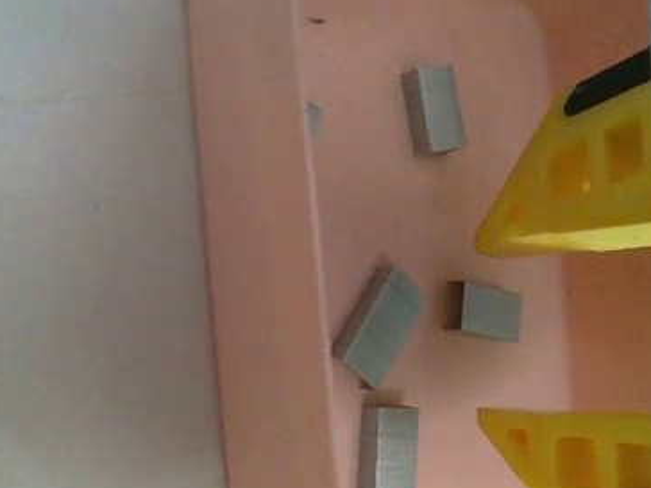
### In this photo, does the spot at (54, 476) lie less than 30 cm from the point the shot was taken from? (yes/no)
Yes

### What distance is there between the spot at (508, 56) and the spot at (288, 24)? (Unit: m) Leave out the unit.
0.114

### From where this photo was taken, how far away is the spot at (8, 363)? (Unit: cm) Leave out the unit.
11.3

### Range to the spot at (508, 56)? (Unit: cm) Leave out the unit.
20.2

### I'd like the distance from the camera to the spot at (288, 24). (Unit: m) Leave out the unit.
0.104

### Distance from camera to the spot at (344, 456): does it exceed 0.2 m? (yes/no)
No

